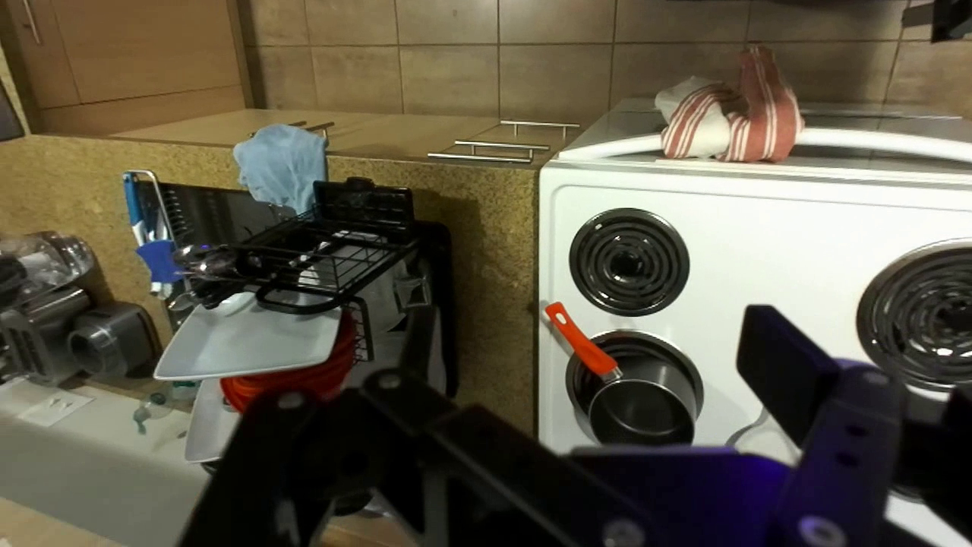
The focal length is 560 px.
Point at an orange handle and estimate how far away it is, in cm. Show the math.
Location: (581, 342)
Edges: (546, 306), (612, 376)
Apparent size = √((612 - 546)² + (376 - 306)²) = 96 px
Physical size ≈ 15.7 cm
Depth = focal length × physical size / apparent size = 560 × 15.7 / 96 = 91.6 cm
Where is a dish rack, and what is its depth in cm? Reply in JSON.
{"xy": [373, 273], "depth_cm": 81.3}
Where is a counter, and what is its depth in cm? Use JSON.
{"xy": [493, 304], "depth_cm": 105.2}
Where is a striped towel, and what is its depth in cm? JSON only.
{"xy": [764, 114], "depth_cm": 80.4}
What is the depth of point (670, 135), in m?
0.849
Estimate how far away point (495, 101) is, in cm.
176.0
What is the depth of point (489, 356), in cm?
110.6
